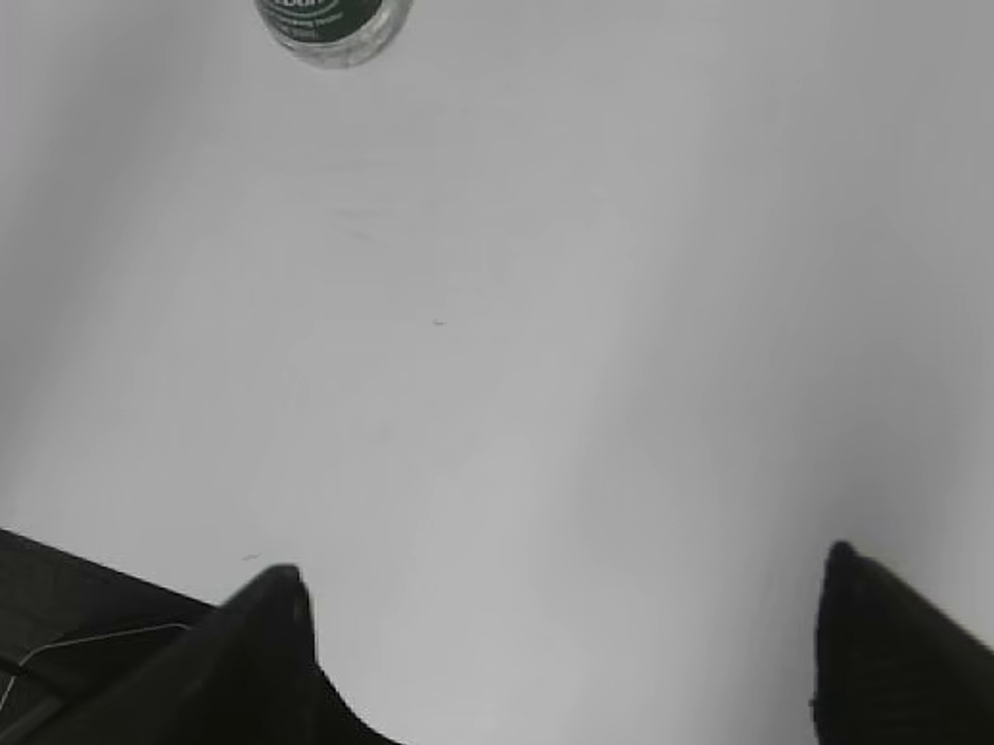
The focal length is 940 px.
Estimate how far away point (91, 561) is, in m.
0.399
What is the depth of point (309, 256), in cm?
41.1
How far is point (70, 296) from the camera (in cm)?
40.9
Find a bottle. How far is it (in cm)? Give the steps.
Pixel: (332, 29)
Opposite edges: (271, 34), (396, 34)
Size in pixels = 396 - 271 = 125 px
True size: about 5.6 cm
Depth = focal length * true size / size in pixels = 940 * 5.6 / 125 = 42.1 cm
